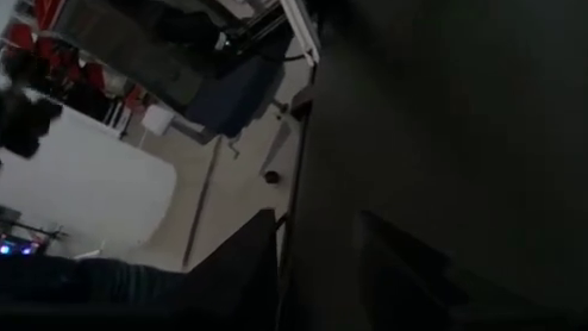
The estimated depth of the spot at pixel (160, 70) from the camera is 160.2 centimeters.
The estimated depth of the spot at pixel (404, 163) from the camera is 32.5 centimeters.
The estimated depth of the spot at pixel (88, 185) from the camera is 261.7 centimeters.
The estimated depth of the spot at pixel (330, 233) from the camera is 35.3 centimeters.
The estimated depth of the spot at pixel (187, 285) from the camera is 6.4 centimeters.
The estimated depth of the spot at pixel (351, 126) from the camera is 39.1 centimeters.
